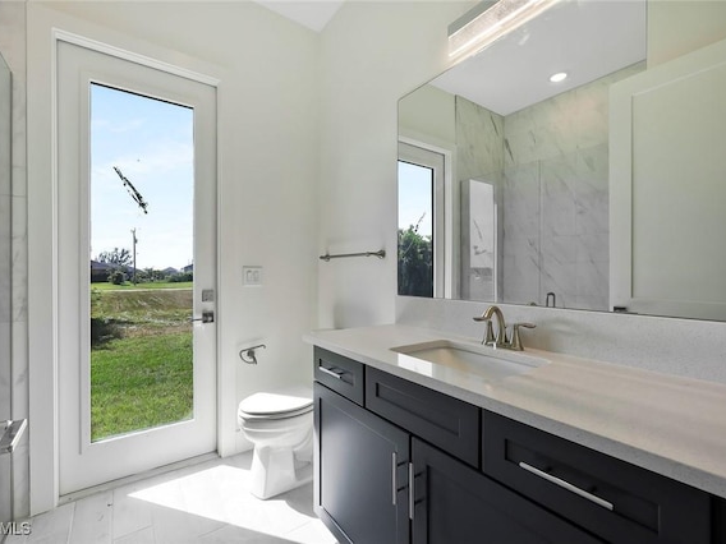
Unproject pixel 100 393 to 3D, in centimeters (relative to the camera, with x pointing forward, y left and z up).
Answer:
(182, 136, -63)

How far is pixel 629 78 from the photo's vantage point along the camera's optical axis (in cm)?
109

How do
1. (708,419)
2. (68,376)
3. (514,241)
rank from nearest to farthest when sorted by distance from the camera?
(708,419)
(514,241)
(68,376)

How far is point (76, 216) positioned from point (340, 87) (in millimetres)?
1656

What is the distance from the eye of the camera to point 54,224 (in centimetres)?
164

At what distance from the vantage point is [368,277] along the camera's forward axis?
81.5 inches

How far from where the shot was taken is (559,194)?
1254 millimetres

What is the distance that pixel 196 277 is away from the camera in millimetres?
2083

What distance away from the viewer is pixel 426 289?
67.2 inches

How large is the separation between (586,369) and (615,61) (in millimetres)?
927

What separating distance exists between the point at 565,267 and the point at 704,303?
14.0 inches

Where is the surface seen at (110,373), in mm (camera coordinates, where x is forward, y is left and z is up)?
(1845, 1325, -531)

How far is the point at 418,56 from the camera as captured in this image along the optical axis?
1.74 meters

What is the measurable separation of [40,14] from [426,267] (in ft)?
6.88

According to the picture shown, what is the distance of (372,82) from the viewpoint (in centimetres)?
203

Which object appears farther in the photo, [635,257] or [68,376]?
[68,376]

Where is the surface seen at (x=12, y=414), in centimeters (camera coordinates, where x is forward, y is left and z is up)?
(150, 151, -61)

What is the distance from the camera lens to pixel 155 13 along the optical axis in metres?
1.89

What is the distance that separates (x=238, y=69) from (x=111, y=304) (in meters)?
1.55

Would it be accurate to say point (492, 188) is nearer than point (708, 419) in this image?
No

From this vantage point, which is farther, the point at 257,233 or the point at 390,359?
the point at 257,233

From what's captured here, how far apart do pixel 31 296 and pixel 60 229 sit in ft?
1.13

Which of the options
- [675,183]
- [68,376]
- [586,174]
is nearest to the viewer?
[675,183]
